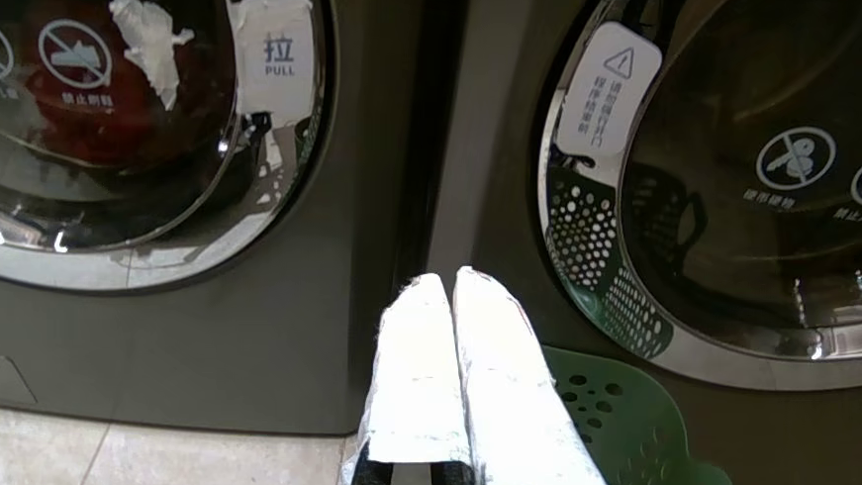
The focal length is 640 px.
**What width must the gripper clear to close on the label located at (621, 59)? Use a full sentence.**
The estimated width of the label located at (621, 59) is 5.2 centimeters.

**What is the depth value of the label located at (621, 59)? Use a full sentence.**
From the lens, the label located at (621, 59) is about 44.1 centimeters away.

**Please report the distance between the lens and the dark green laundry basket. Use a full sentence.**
The distance between the camera and the dark green laundry basket comes out to 69.5 centimeters.

